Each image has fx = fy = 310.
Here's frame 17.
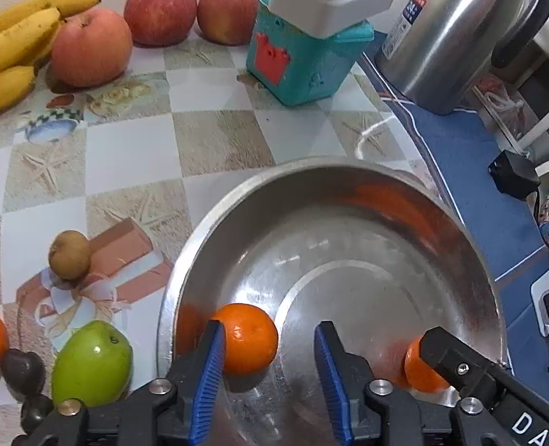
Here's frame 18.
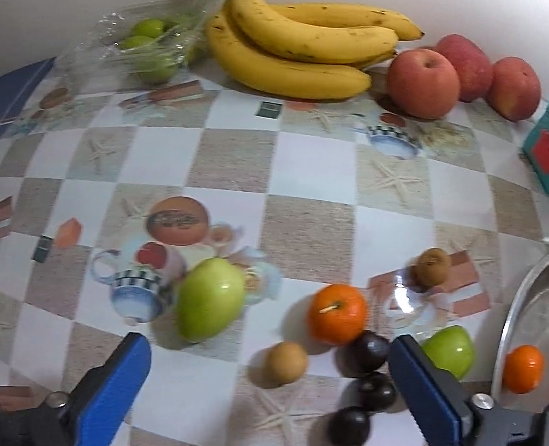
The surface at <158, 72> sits 28 centimeters from the camera.
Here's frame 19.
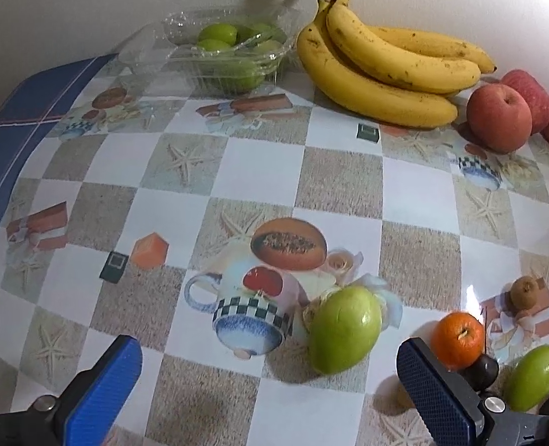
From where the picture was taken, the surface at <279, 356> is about 18 centimeters away.
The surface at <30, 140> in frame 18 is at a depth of 28 centimeters.
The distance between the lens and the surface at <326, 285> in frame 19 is 20 centimeters.
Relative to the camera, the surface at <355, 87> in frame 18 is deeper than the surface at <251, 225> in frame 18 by 4 centimeters.
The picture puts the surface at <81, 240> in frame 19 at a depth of 23 centimeters.
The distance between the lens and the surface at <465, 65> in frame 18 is 25 centimeters.
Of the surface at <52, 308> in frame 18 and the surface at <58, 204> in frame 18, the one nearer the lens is the surface at <52, 308> in frame 18.
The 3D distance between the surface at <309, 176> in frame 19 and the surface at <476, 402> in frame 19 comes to 20 centimeters.
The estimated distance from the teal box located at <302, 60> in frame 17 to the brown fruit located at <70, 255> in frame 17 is 21 centimeters.
